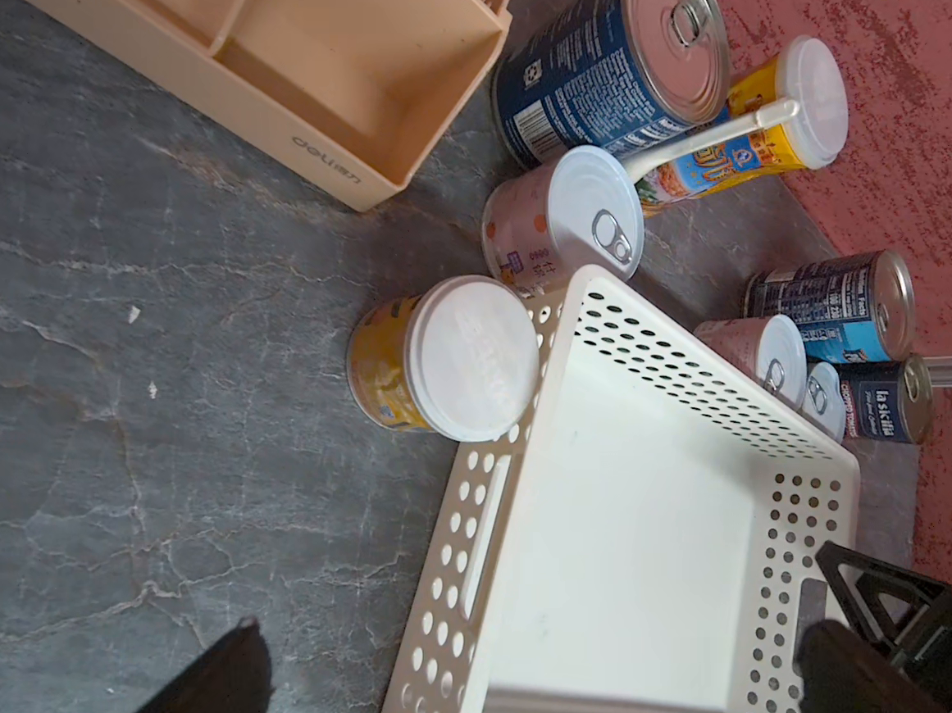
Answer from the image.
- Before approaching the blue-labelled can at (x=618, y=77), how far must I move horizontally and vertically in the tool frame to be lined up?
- To center the blue-labelled can at (x=618, y=77) on the tool axis, the gripper moves 4.2 cm to the right and 7.2 cm up.
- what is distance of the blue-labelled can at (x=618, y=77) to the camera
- From where the picture was taken, the blue-labelled can at (x=618, y=77) is about 27.3 cm away.
